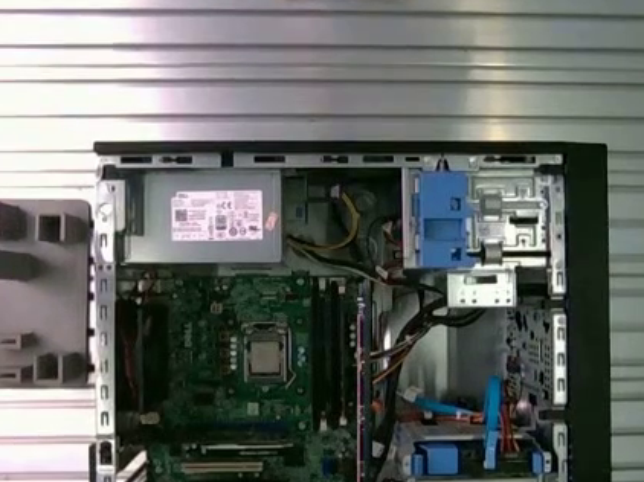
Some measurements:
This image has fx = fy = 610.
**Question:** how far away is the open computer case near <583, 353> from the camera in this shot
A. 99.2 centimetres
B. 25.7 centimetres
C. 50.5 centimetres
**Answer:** C. 50.5 centimetres

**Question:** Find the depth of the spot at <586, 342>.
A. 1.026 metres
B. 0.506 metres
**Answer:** B. 0.506 metres

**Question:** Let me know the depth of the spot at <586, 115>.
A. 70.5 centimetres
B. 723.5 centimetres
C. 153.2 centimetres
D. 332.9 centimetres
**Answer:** A. 70.5 centimetres

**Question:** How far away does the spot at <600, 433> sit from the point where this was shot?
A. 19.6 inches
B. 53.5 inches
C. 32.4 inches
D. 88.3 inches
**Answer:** A. 19.6 inches

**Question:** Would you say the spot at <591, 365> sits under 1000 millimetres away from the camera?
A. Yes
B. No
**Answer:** A. Yes

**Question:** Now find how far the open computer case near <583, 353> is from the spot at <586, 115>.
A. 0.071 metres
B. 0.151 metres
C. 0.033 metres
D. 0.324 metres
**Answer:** D. 0.324 metres

